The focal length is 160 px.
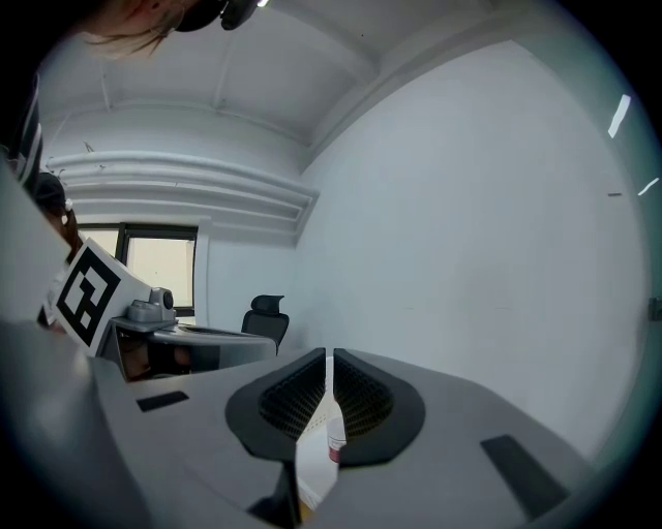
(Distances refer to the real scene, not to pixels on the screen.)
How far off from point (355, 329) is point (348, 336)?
0.320ft

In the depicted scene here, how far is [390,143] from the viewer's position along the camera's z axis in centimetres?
82.5

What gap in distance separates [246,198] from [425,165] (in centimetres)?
151.2

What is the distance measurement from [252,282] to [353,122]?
1877 millimetres

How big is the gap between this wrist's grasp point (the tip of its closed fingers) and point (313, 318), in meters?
1.373

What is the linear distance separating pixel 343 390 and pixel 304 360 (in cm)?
3.2

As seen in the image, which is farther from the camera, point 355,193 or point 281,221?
point 281,221

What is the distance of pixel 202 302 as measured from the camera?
1152 mm

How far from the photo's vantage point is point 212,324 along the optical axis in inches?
46.55

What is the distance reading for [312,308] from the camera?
4.647 feet

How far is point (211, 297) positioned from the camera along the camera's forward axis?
3.963 ft

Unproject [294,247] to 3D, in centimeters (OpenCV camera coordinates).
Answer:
(-41.3, -21.7, 173.3)

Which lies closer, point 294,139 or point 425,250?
point 425,250

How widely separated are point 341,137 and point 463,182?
115.6 cm

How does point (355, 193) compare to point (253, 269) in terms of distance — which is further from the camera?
point (253, 269)

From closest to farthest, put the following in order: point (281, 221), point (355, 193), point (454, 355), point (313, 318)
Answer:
point (454, 355), point (355, 193), point (313, 318), point (281, 221)

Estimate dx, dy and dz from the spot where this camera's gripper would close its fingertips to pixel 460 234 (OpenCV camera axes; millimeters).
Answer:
(578, -197, 458)

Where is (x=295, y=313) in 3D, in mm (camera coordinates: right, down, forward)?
(-395, 524, 1680)

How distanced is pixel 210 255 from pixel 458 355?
188.5 centimetres

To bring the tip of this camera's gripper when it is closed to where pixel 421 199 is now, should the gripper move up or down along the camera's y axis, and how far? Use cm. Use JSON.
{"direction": "up", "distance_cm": 39.7}

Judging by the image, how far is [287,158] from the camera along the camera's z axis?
166.7 cm

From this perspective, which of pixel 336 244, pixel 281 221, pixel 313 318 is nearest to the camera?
pixel 336 244

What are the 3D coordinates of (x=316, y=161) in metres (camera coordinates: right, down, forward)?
(-0.161, -1.144, 1.511)

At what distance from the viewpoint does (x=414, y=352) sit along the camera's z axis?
2.272 feet

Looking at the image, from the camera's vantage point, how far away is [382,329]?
0.858m

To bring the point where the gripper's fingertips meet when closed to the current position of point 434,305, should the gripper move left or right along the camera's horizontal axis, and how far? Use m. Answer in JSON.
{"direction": "right", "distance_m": 0.494}

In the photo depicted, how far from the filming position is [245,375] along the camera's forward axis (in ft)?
0.198
